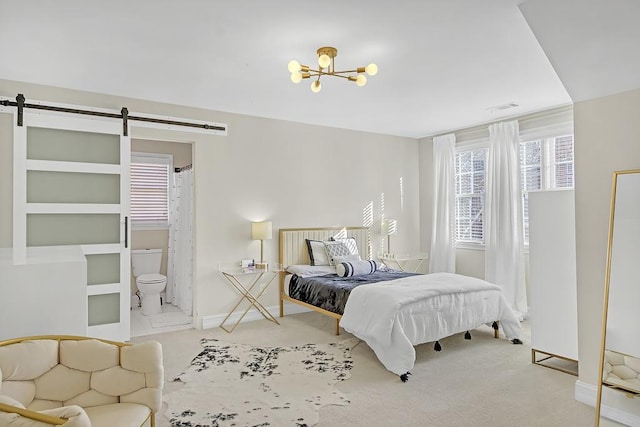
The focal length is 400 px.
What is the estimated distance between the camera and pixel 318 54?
3178 millimetres

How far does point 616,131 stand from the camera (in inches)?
103

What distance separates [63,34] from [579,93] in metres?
3.58

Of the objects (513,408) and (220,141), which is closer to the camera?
(513,408)

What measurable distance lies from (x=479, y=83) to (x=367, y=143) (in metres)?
2.35

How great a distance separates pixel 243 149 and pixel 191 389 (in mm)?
2878

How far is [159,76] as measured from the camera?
12.0 feet

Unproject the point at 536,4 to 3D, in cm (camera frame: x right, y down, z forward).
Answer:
(127, -122, 237)

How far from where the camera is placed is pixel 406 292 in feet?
11.8

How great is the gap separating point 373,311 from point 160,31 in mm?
2733

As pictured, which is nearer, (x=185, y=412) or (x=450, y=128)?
(x=185, y=412)

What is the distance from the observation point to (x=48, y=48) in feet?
10.0

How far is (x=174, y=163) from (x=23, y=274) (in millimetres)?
4219

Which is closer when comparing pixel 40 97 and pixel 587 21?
pixel 587 21

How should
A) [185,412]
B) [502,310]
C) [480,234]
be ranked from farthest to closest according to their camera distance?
[480,234] > [502,310] > [185,412]

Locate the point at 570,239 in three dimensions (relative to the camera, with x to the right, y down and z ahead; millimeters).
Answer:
(2054, 213, 3314)

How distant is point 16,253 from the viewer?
7.75 feet

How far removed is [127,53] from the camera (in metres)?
3.15

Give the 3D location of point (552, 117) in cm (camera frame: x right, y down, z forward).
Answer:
(282, -116, 490)

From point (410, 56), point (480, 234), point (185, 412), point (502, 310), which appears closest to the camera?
point (185, 412)

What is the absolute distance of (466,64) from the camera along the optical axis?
3451mm

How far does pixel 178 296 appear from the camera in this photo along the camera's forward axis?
5527mm

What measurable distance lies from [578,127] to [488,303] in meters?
1.89
